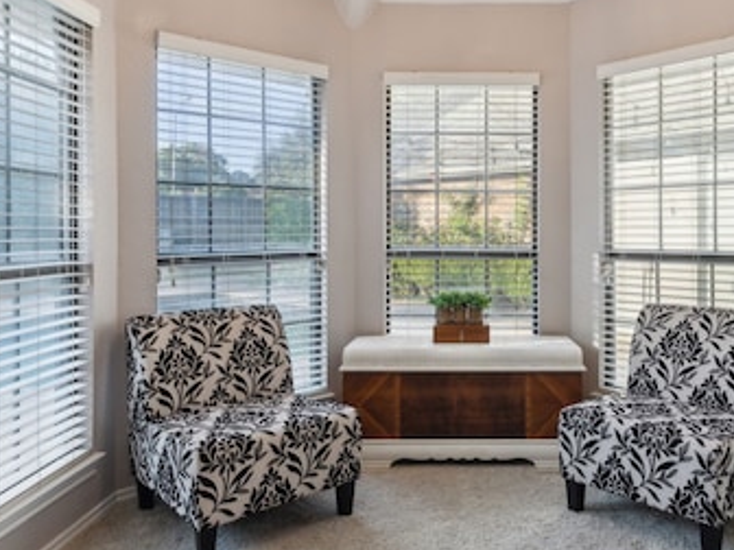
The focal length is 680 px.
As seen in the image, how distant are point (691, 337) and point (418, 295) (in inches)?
62.2

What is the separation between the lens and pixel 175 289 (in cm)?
345

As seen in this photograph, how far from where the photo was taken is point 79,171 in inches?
120

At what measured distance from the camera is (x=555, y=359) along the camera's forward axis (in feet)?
11.3

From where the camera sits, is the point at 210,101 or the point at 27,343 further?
the point at 210,101

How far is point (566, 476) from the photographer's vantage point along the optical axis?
9.59 ft

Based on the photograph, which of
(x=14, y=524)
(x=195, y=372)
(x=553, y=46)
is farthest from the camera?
(x=553, y=46)

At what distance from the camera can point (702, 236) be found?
3.24 meters

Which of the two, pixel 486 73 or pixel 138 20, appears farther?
pixel 486 73

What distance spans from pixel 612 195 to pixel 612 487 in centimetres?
164

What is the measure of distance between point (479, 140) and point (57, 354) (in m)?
2.37

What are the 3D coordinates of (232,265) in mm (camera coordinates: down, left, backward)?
(-59, 668, -3603)

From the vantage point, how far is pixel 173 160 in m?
3.40

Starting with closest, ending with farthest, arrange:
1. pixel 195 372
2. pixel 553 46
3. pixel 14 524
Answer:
pixel 14 524
pixel 195 372
pixel 553 46

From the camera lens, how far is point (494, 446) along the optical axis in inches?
138

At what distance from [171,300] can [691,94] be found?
2.79 m

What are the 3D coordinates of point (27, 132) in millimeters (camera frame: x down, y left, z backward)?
(-555, 1275, -2754)

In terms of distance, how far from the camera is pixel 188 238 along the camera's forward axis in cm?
346

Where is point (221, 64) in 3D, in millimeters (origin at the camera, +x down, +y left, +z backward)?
(-1069, 713, -3480)

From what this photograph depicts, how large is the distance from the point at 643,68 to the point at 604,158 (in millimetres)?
523

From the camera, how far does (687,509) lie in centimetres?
246

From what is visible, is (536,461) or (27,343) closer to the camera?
(27,343)

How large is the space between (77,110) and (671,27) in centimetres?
286
